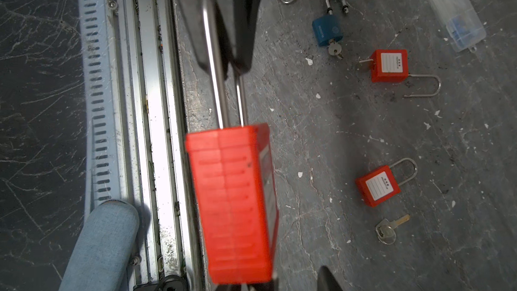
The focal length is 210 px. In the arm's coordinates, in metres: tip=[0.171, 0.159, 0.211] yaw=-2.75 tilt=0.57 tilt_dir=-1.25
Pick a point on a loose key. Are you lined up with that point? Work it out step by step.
Loose key: pixel (386, 230)
Where the gripper would land: (276, 274)
Error right in the image ≈ 0.163 m
Error up in the image ≈ -0.029 m (as if seen from straight overhead; perspective puts the point's pixel above the landing spot)
Image right, in the arm's axes = (cos(yaw), sin(yaw)) = (cos(-2.75), sin(-2.75)) = (-0.924, -0.382)
Image up, in the arm's axes = (-sin(yaw), cos(yaw)) = (0.382, -0.924)
Move = error right * image right + error up * image up = 0.163 * (-0.924, -0.382) + (-0.029) * (0.382, -0.924) = (-0.162, -0.035) m
New position = tip + move = (0.171, 0.159) + (-0.162, -0.035) = (0.009, 0.124) m
Length of the move = sqrt((-0.162)^2 + (-0.035)^2) = 0.166 m
Lined up (within 0.02 m)? 0.166 >= 0.02, so no
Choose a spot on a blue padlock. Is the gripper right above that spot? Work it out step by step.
Blue padlock: pixel (328, 33)
Where the gripper would land: (276, 274)
Error right in the image ≈ 0.085 m
Error up in the image ≈ 0.238 m
Image right, in the arm's axes = (cos(yaw), sin(yaw)) = (cos(-2.75), sin(-2.75)) = (-0.924, -0.382)
Image up, in the arm's axes = (-sin(yaw), cos(yaw)) = (0.382, -0.924)
Move = error right * image right + error up * image up = 0.085 * (-0.924, -0.382) + 0.238 * (0.382, -0.924) = (0.012, -0.252) m
New position = tip + move = (0.171, 0.159) + (0.012, -0.252) = (0.183, -0.093) m
Length of the move = sqrt(0.012^2 + (-0.252)^2) = 0.252 m
Lined up (within 0.02 m)? 0.252 >= 0.02, so no
